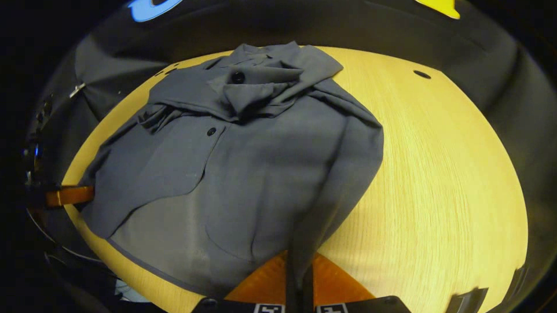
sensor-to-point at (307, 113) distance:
25 centimetres
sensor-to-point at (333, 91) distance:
26 centimetres
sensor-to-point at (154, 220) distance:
16 centimetres
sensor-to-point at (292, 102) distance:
26 centimetres
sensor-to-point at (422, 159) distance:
17 centimetres
